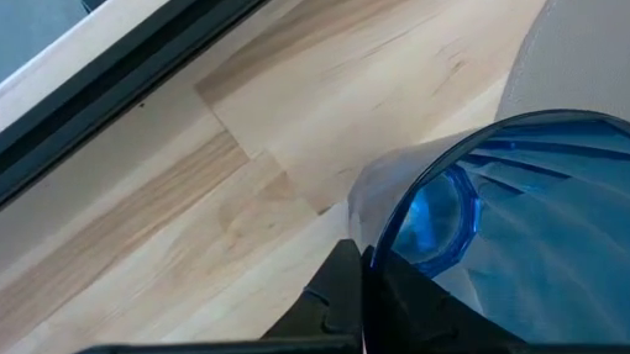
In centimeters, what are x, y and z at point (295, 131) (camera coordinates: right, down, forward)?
(-0.9, -2.2, 19.8)

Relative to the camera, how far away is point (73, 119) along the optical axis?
0.571 ft

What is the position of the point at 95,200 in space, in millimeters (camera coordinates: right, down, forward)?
(-105, 11, 195)

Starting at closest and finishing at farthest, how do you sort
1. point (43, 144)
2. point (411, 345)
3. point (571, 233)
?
point (411, 345) → point (571, 233) → point (43, 144)

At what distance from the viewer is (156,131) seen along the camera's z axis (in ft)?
0.64

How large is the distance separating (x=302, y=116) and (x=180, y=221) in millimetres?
79

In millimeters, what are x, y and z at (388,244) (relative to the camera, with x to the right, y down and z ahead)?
(17, 16, 93)

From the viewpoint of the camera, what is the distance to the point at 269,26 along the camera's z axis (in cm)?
19.1

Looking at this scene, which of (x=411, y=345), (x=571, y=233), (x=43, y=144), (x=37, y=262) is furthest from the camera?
(x=37, y=262)

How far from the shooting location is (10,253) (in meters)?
0.20

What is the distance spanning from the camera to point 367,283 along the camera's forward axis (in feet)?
0.29

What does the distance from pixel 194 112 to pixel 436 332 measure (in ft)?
0.54

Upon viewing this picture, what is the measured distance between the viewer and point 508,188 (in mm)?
130

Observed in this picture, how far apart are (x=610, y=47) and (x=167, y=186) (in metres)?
0.24

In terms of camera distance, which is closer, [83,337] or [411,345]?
[411,345]

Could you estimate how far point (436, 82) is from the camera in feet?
0.66

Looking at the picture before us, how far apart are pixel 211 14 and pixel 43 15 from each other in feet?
0.27

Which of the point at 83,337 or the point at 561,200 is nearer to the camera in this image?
the point at 561,200

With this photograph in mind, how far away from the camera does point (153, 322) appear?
205mm

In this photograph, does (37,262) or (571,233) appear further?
(37,262)

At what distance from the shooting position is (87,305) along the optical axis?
0.20 m

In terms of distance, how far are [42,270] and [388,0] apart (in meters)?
0.21

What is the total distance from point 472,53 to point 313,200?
4.31 inches
